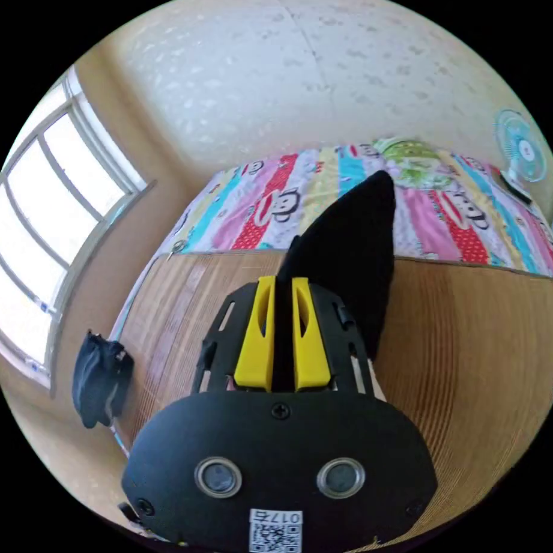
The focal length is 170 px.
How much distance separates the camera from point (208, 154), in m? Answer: About 0.95 m
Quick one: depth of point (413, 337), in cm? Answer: About 22 cm
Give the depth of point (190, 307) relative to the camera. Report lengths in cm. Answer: About 45 cm
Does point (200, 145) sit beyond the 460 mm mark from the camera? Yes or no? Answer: Yes
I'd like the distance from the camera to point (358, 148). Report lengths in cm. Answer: About 61 cm
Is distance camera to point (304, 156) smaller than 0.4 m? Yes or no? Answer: No
